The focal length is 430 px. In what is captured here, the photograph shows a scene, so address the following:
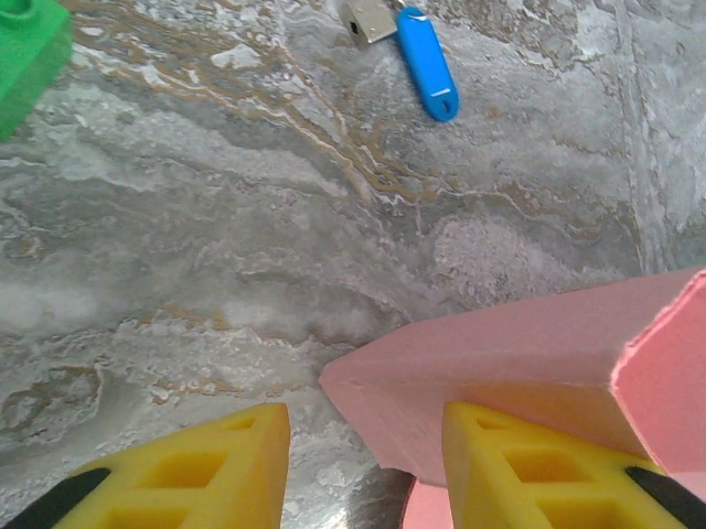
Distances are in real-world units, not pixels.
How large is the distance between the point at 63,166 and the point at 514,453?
0.416 feet

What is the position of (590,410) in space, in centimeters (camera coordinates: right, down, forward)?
(3.6, 2.3, 6.6)

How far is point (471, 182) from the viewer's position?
19.4 cm

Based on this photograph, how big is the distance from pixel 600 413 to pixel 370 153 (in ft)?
0.412

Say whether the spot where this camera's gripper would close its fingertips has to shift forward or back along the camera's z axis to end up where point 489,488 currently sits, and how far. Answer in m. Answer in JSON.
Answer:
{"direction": "back", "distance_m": 0.031}

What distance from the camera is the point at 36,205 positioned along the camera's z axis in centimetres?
11.1

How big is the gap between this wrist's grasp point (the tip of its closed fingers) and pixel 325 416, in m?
0.056

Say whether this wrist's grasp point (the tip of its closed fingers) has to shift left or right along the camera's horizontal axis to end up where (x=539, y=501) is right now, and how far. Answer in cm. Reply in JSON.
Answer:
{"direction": "right", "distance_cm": 2.2}

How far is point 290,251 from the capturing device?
0.478 ft

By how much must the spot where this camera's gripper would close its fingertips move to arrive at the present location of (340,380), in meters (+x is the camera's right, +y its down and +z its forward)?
(-0.007, 0.000, 0.037)

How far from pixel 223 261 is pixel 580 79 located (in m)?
0.234

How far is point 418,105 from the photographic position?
183 mm

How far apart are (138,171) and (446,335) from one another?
99mm

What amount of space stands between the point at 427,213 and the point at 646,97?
223mm

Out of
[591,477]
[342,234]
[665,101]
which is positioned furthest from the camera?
[665,101]

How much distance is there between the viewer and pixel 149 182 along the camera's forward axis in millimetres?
125

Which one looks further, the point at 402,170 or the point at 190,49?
the point at 402,170

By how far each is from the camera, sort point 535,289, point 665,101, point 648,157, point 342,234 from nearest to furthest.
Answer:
point 342,234, point 535,289, point 648,157, point 665,101

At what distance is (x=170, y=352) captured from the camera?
12.3cm

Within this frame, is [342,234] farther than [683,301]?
Yes

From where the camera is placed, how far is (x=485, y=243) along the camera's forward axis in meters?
0.194

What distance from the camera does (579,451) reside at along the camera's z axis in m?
0.067

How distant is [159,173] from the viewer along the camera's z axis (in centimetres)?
12.7

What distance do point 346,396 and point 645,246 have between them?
0.233m

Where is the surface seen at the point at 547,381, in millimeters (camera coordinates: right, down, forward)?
(31, 19, 70)

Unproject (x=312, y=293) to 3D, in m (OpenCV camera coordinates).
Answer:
(-0.016, 0.010, 0.148)

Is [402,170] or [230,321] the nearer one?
[230,321]
